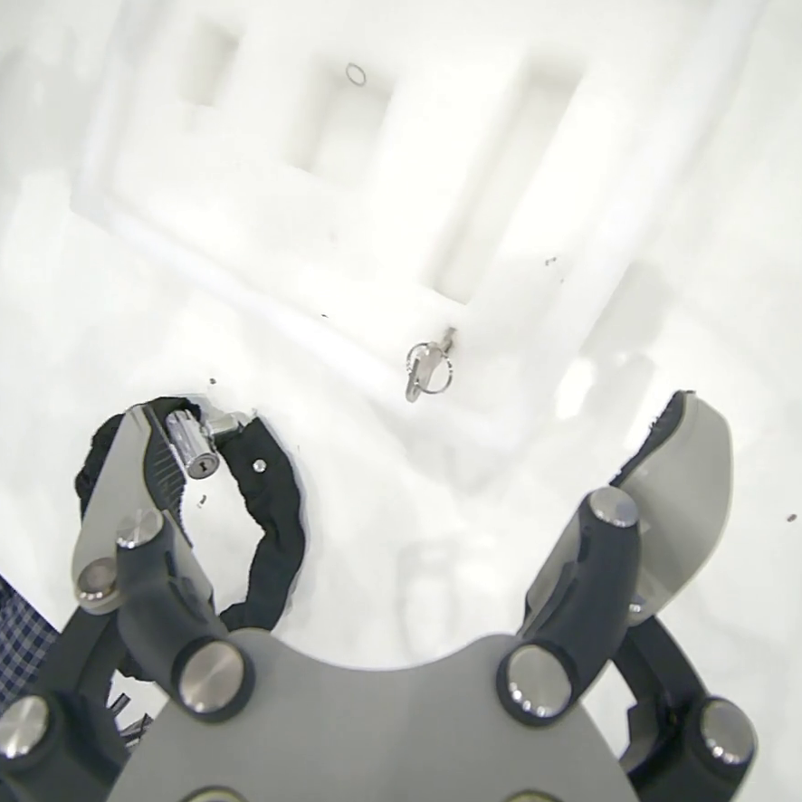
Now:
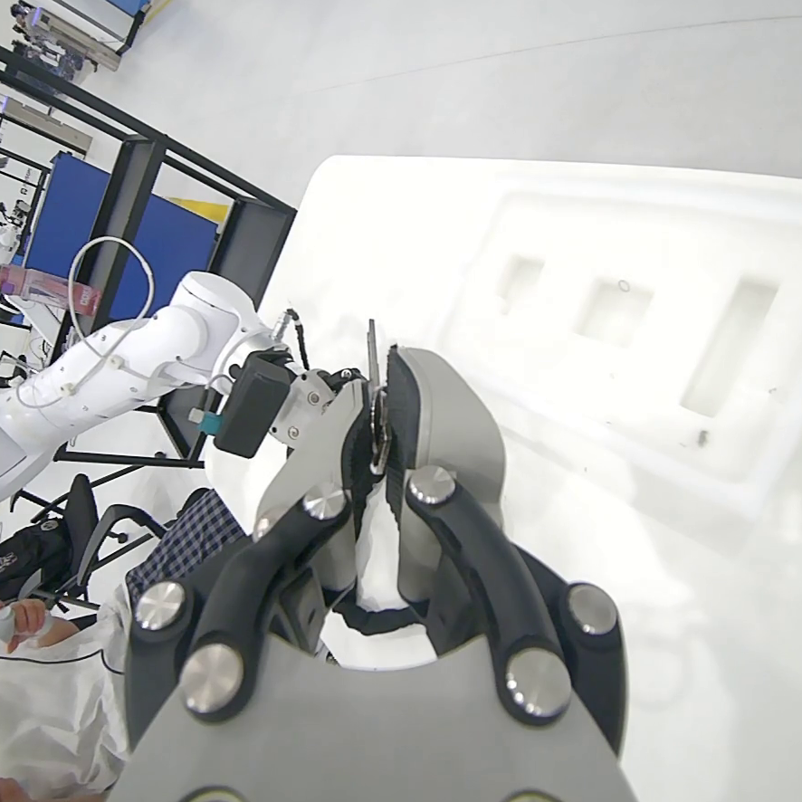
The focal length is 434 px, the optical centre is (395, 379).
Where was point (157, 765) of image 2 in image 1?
on the gripper
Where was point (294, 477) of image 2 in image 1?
moved
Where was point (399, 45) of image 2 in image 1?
out of view
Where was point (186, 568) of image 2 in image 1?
out of view
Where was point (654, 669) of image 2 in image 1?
hidden
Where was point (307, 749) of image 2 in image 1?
on the gripper
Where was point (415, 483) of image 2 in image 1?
moved
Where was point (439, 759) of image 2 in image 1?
on the gripper
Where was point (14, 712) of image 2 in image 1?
out of view
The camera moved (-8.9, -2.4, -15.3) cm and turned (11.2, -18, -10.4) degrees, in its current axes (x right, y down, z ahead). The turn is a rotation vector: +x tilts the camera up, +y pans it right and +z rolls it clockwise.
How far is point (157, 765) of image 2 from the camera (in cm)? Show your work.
Match in image 1: it moves with the camera, so can't triangulate
Depth by eye ≈ 5.0 cm
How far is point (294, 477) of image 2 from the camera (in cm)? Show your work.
Match in image 1: it moved, so can't triangulate
Depth by eye ≈ 9.6 cm
